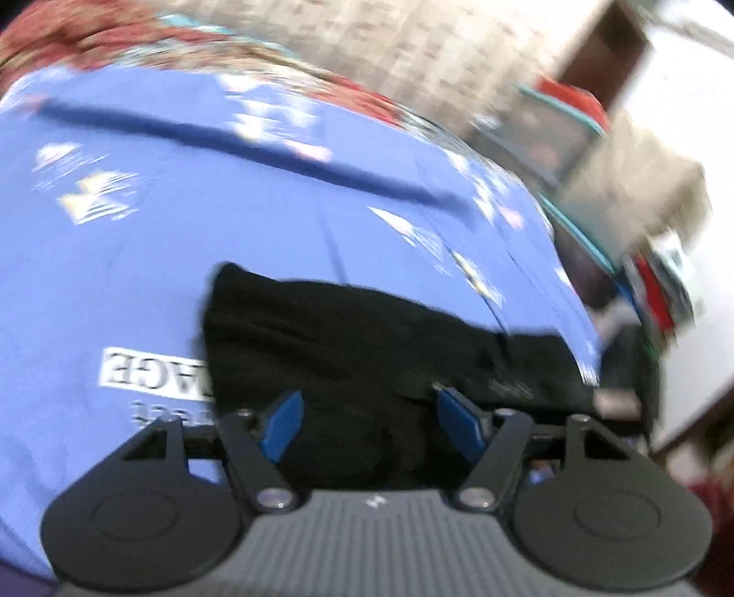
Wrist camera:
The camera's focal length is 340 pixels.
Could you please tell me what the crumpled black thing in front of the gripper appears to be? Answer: It appears to be a piece of black cloth, possibly a garment.
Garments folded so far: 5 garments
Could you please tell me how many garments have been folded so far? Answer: 5 garments
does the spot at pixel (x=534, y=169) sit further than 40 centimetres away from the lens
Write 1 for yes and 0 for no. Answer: 1
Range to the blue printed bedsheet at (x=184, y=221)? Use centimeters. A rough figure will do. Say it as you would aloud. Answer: thirty-two centimetres
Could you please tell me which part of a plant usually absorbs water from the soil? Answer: The roots
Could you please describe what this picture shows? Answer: A gripper with black and blue jaws reaches toward a crumpled piece of black fabric lying on a blue printed sheet, with blurry household items in the background.
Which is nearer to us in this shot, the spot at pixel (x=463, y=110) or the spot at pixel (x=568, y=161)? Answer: the spot at pixel (x=568, y=161)
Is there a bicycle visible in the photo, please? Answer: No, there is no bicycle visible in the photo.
